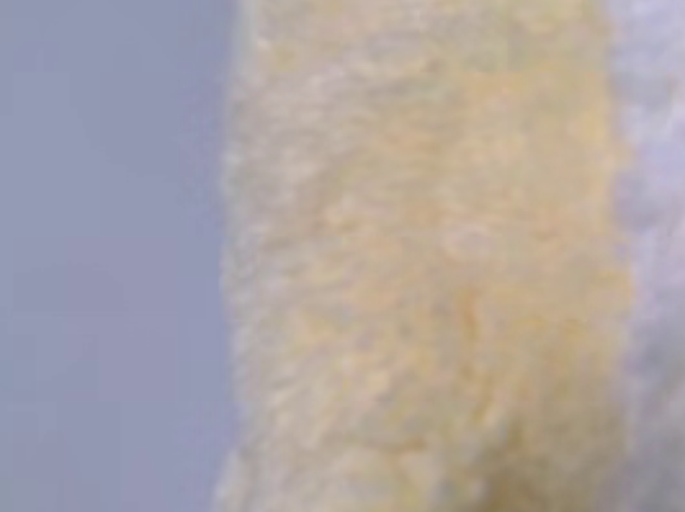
If I'm looking through this camera, how far away is point <562, 137>?
[A] 112mm
[B] 65mm
B
Estimate how far point <536, 335> lies from point <601, 456> in the physical scene.
8mm.
what is distance of point <521, 258> to the camera
[A] 64mm
[B] 34mm
A
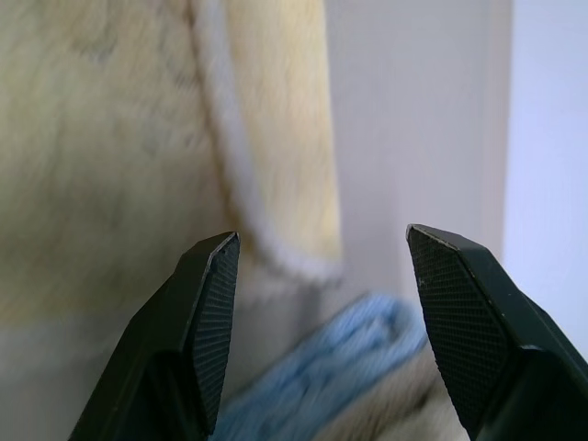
If I'm looking through this camera, how far away is point <19, 319>?
[A] 28mm
[B] 72mm
[C] 45mm
B
Estimate how far point <177, 217> lies from point <22, 101> in the physical scene.
[A] 40mm
[B] 86mm
A
what is distance of point <22, 101> to the camera
[A] 102mm
[B] 144mm
[C] 73mm
C
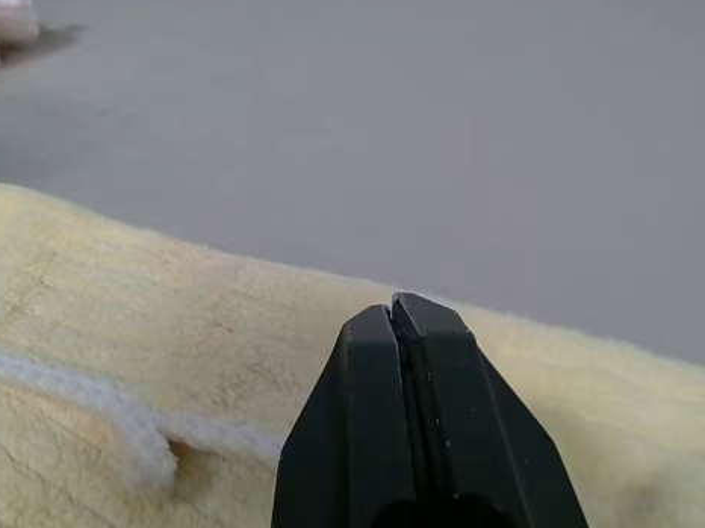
If I'm looking through this camera, how far away is point <566, 357>?
[A] 90mm
[B] 142mm
B
Estimate how far point <173, 321> lies from point <155, 300> in the physical scene.
13mm.
what is distance of point <462, 336> to the camera
[A] 54mm
[B] 78mm
[C] 112mm
[D] 38mm
B
